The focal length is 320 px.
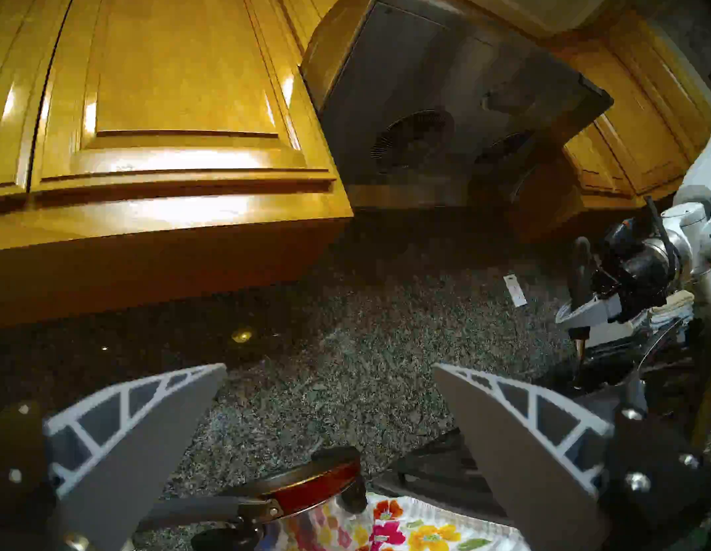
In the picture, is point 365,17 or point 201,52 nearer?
point 365,17

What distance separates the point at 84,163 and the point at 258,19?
18.45 inches

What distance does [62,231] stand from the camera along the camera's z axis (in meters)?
0.308

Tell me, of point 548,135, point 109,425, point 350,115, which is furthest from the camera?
point 548,135

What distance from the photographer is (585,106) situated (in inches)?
32.62

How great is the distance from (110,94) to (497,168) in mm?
1019

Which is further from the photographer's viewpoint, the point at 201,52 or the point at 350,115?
the point at 350,115

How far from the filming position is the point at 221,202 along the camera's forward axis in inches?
16.51

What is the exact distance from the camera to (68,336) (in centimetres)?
48.0

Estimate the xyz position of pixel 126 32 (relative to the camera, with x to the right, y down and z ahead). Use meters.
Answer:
(-0.366, -0.401, 0.417)

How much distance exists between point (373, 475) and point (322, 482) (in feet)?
1.237

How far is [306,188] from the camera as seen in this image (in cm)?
49.2

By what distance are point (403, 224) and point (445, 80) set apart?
0.430 m

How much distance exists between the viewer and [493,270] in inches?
42.83

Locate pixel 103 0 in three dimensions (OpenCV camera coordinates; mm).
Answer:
(-442, -501, 415)

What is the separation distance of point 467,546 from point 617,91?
214.8 cm

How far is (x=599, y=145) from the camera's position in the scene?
1.336 metres

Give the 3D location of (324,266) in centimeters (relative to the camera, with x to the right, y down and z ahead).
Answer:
(-7.2, -2.1, 78.6)

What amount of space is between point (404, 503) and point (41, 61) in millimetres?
857

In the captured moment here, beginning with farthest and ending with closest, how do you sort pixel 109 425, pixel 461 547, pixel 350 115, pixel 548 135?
pixel 548 135
pixel 350 115
pixel 461 547
pixel 109 425

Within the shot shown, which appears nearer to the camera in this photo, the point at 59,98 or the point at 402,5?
the point at 59,98

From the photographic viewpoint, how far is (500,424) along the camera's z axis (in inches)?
3.02

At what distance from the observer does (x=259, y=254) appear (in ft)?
1.754
